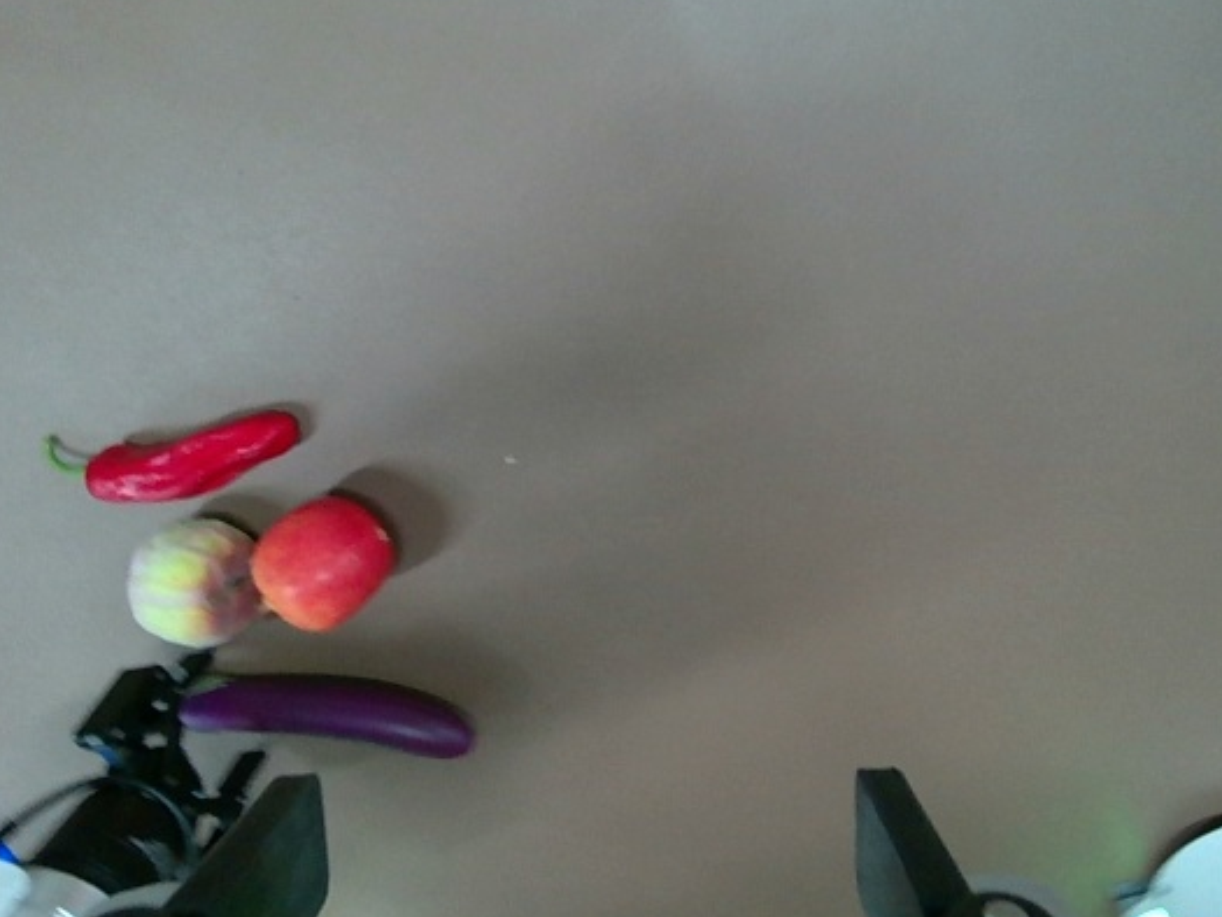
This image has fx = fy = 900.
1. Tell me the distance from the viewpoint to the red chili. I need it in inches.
About 21 inches.
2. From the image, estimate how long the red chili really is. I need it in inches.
About 5 inches.
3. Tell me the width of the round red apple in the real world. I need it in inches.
About 3 inches.
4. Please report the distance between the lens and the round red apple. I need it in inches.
About 20 inches.
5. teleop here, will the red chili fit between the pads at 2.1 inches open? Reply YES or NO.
YES.
